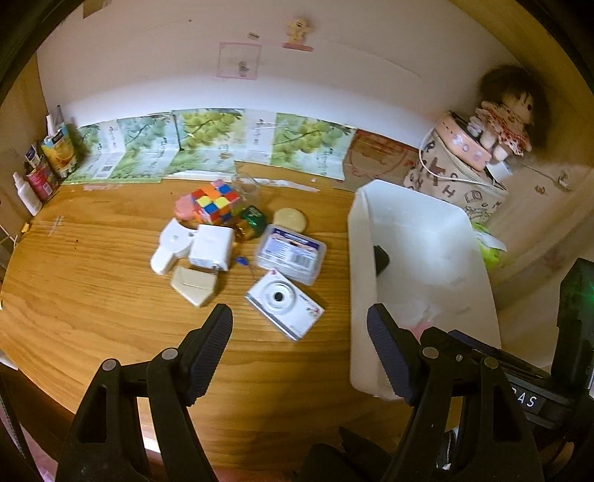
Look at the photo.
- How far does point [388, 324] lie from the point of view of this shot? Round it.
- 9 centimeters
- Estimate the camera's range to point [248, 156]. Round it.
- 44 centimeters
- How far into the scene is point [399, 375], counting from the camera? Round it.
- 7 centimeters
